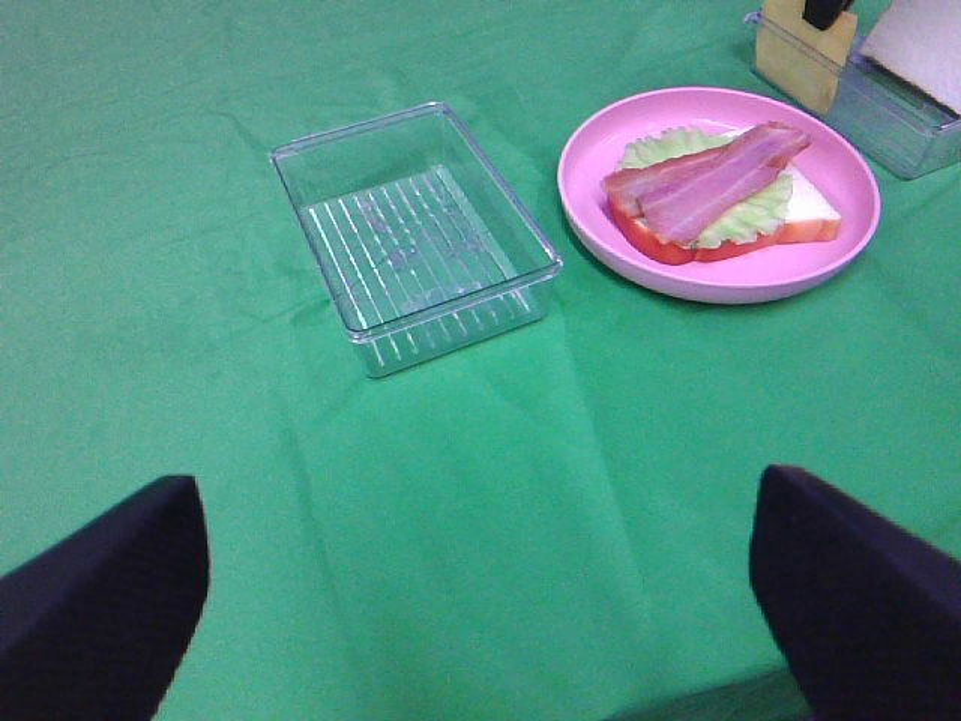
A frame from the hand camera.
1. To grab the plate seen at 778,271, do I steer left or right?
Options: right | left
right
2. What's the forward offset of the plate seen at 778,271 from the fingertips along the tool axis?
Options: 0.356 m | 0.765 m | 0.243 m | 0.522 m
0.356 m
